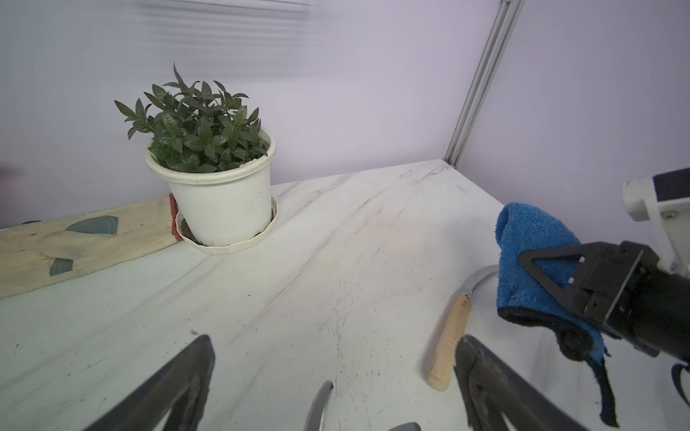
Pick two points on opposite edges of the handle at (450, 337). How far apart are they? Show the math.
Actual size ≈ 12.8 cm
Edges: (435, 389), (463, 294)
Size in the image = √((463 − 435)² + (389 − 294)²) = 99 px
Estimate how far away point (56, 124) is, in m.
0.364
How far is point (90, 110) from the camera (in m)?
0.370
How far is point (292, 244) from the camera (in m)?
0.412
